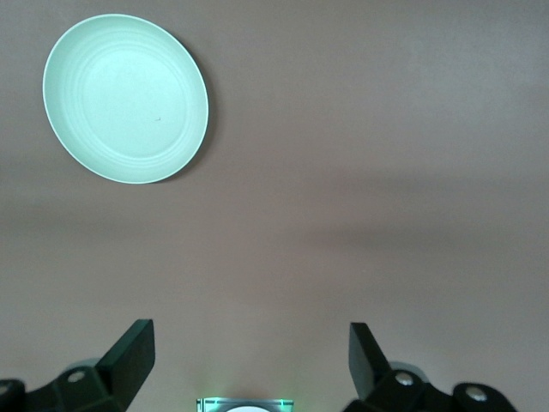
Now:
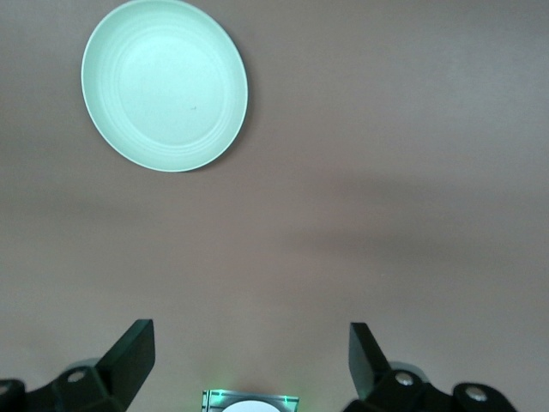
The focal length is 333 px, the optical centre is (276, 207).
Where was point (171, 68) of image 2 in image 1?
[132, 81]
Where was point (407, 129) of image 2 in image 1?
[372, 123]
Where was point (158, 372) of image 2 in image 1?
[150, 382]
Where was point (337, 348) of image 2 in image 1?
[326, 348]
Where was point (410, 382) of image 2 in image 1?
on the gripper
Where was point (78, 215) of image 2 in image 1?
[56, 233]
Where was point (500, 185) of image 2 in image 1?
[473, 172]
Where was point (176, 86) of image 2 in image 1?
[139, 99]
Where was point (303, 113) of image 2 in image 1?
[267, 116]
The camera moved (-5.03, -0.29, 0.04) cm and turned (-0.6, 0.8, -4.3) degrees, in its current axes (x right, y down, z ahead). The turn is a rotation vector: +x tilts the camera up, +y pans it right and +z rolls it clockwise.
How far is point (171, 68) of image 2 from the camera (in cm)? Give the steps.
Match in image 1: (132, 81)
Lens distortion: small
Without the rotation = (132, 81) rotated by (0.6, -0.8, 4.3) degrees = (136, 65)
Shift in x = 136 - 171 = -35 px
Pixels from centre = 136 - 276 = -140 px
Depth = (focal length * move right - pixels from centre * move ahead) / shift = (333 * (-5.03) - (-140) * 0.04) / (-35) = (-1674.99 - (-5.6)) / (-35) = -1669.39 / (-35) = 47.7 cm
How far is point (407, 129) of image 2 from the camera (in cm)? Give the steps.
Match in image 1: (372, 123)
Lens distortion: small
Without the rotation = (372, 123) rotated by (0.6, -0.8, 4.3) degrees = (373, 127)
Shift in x = 373 - 407 = -34 px
Pixels from centre = 373 - 276 = 97 px
Depth = (focal length * move right - pixels from centre * move ahead) / shift = (333 * (-5.03) - 97 * 0.04) / (-34) = (-1674.99 - 3.88) / (-34) = -1678.87 / (-34) = 49.4 cm
